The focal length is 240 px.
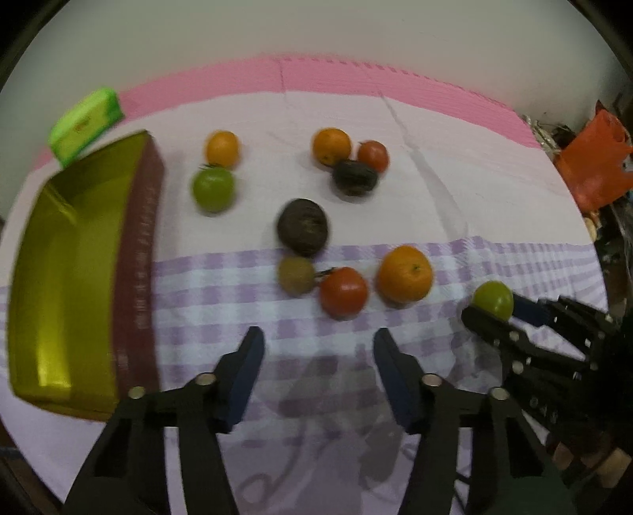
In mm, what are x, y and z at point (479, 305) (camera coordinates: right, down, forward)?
(114, 26, 143)

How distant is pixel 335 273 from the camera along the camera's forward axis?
0.490 ft

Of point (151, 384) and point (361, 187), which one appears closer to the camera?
point (151, 384)

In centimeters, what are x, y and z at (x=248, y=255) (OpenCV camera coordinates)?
(-5.0, -0.9, 17.1)

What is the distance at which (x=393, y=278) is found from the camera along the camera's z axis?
152 millimetres

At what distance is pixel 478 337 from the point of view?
0.544 ft

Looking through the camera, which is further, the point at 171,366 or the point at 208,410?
the point at 171,366

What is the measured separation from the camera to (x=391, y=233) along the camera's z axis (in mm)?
194

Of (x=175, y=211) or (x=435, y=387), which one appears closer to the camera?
(x=435, y=387)

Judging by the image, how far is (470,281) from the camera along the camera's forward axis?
7.24 inches

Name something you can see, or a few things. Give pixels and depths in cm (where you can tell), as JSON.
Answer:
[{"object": "dark round fruit", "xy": [302, 226], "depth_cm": 15.4}, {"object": "green tomato", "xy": [212, 189], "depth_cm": 16.2}, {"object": "small brownish-green fruit", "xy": [296, 275], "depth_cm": 15.1}, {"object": "red tomato", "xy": [343, 292], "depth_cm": 14.4}, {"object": "gold tin", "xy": [59, 277]}]

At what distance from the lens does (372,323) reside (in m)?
0.163

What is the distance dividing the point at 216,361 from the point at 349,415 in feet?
0.306

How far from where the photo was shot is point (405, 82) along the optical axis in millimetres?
325

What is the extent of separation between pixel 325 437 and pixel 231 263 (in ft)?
0.445

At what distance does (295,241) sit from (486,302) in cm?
13.7

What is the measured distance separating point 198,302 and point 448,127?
0.387 meters

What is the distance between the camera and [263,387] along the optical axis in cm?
13.8
